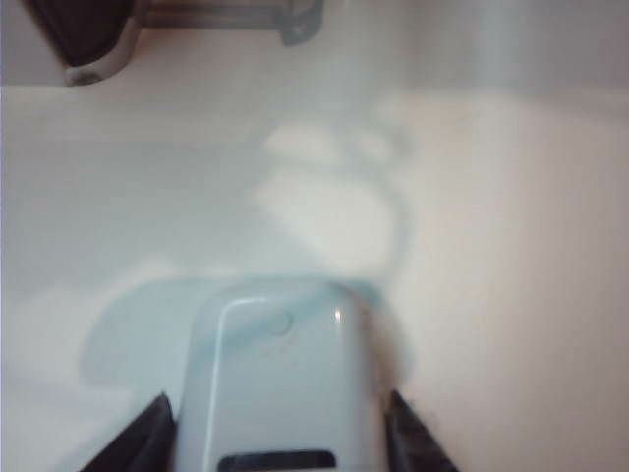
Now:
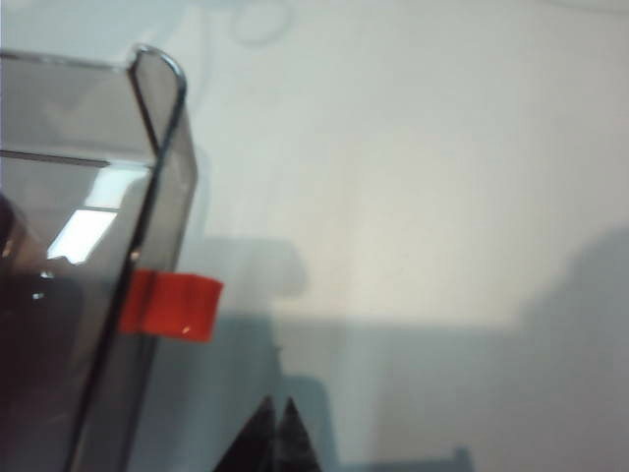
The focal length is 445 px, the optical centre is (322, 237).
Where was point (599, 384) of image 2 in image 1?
out of view
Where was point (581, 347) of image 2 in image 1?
out of view
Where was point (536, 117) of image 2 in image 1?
out of view
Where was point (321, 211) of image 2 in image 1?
out of view
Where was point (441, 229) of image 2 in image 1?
out of view
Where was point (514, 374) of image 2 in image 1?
out of view
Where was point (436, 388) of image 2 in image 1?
out of view
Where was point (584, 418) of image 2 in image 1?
out of view
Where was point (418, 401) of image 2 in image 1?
out of view
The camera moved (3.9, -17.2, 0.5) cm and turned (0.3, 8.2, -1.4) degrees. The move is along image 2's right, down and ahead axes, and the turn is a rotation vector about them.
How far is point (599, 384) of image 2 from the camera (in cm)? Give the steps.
In image 1: out of view, so can't triangulate
Depth ≈ 19.3 cm
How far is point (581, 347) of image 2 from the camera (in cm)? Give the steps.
In image 1: out of view, so can't triangulate
Depth ≈ 20.0 cm
